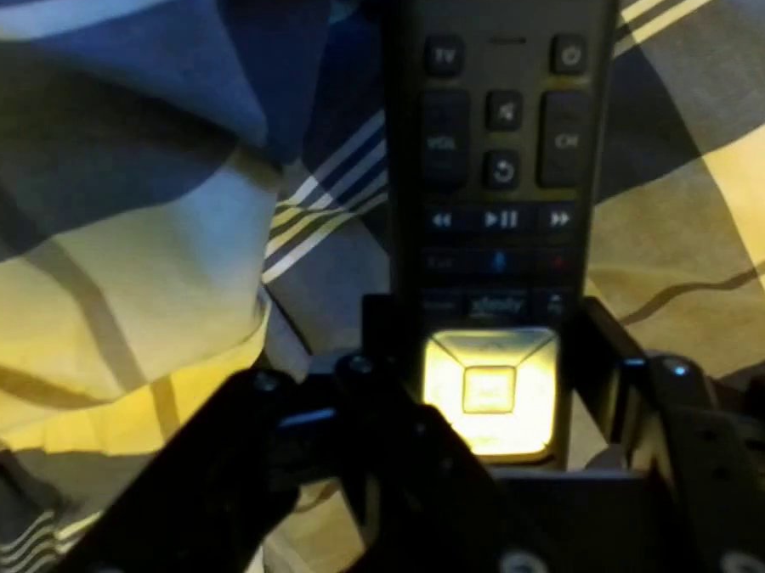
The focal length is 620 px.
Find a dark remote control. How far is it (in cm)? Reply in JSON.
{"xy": [495, 39], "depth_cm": 12.7}
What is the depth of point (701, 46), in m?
0.272
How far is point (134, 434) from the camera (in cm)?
27.0
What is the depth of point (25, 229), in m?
0.150
